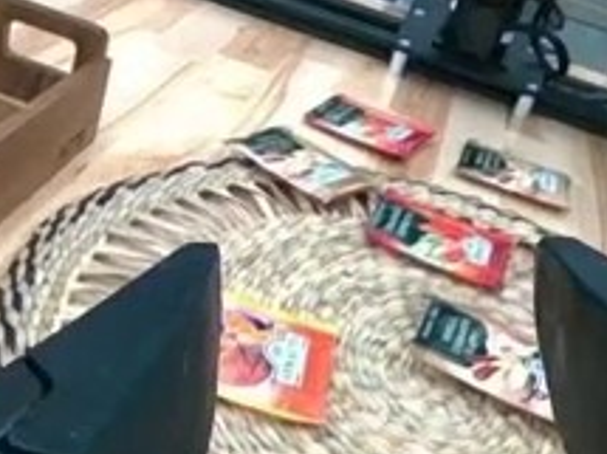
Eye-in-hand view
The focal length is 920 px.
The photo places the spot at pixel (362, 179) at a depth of 0.525 meters.
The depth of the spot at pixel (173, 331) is 0.083 meters.
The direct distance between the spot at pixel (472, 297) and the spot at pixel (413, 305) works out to 0.037 meters.
